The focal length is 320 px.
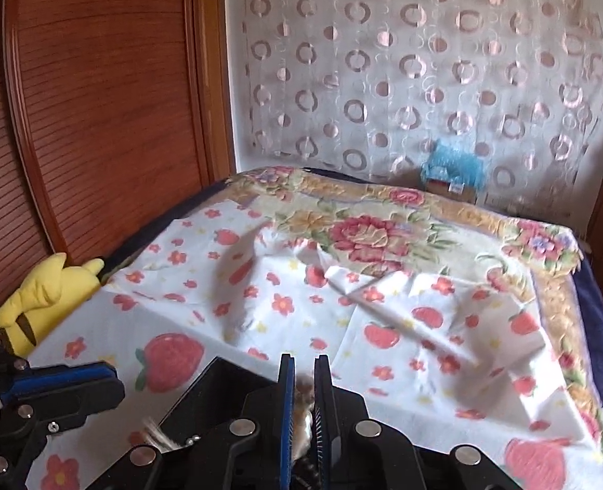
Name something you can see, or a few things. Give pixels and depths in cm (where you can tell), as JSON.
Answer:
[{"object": "wooden wardrobe", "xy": [45, 117]}, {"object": "tray", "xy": [202, 398], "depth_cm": 22.4}]

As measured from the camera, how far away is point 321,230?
3.444 ft

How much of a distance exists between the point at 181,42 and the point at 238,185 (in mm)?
637

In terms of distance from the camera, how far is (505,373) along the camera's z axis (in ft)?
1.528

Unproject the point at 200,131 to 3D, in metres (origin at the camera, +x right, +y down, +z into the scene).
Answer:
(-0.404, -0.470, 1.205)

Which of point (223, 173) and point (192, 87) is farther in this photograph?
point (223, 173)

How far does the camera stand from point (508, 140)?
1.497m

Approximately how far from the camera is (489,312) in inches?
25.14

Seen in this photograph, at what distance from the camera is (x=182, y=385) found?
27.6cm

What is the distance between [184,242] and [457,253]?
83.2cm

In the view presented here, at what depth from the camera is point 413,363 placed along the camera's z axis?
0.581 m

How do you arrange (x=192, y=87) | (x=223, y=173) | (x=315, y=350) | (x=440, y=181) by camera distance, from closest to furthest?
(x=315, y=350), (x=192, y=87), (x=440, y=181), (x=223, y=173)

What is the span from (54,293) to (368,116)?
180.9 centimetres

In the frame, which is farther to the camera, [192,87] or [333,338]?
[192,87]

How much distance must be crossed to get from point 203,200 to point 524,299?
112.0cm

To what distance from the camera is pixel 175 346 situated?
31.8 cm

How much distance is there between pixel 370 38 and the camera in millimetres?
1544

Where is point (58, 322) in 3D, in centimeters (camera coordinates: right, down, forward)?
(-49.7, 13.9, 50.0)
